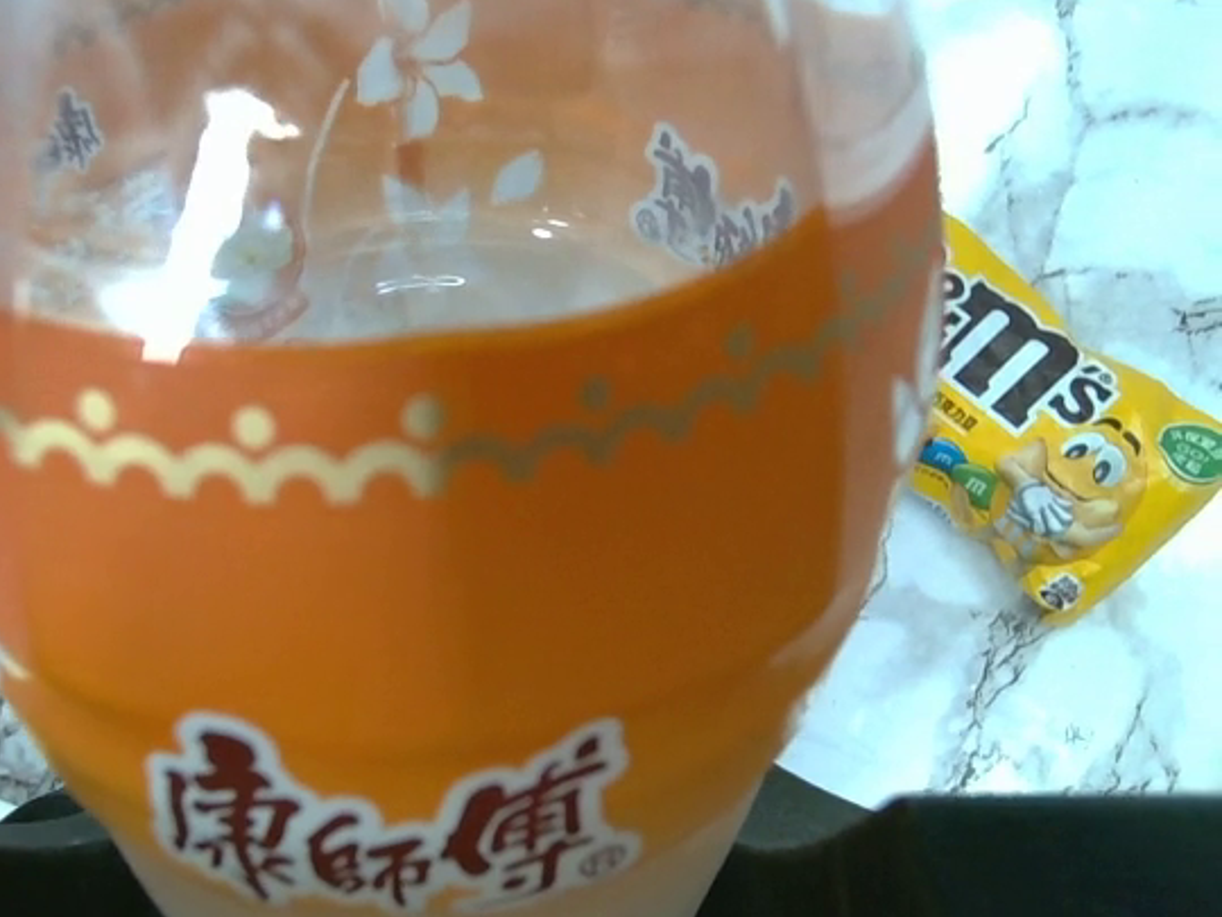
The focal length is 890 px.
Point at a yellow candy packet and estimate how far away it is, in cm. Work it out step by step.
Location: (1064, 456)
Edges: (952, 520), (1085, 348)
Size in pixels = sqrt((1085 - 952)^2 + (520 - 348)^2) = 217 px
Physical size: about 5.0 cm
Depth = focal length * physical size / size in pixels = 890 * 5.0 / 217 = 20.5 cm
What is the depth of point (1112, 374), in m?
0.21
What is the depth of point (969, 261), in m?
0.22
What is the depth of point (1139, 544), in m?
0.21
